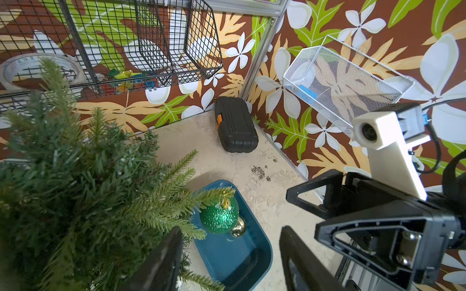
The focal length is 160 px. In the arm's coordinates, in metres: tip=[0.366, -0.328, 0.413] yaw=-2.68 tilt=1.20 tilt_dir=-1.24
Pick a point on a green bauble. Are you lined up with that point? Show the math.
Green bauble: pixel (219, 216)
Going straight down, the gripper lands at: (192, 269)
Offset right in the image ≈ 0.019 m
Offset up in the image ≈ 0.047 m
Image right, in the arm's axes = (cos(yaw), sin(yaw)) = (cos(-2.68), sin(-2.68)) = (-0.895, -0.445)
Image up, in the arm's axes = (-sin(yaw), cos(yaw)) = (0.445, -0.895)
Move = offset right · image right + offset up · image up = 0.019 · (-0.895, -0.445) + 0.047 · (0.445, -0.895) = (0.004, -0.051) m
New position = tip + move = (0.366, -0.328) + (0.004, -0.051) = (0.370, -0.379) m
Length of the move = √(0.004² + (-0.051)²) = 0.051 m
Lined up (within 0.02 m)? 0.051 ≥ 0.02, so no
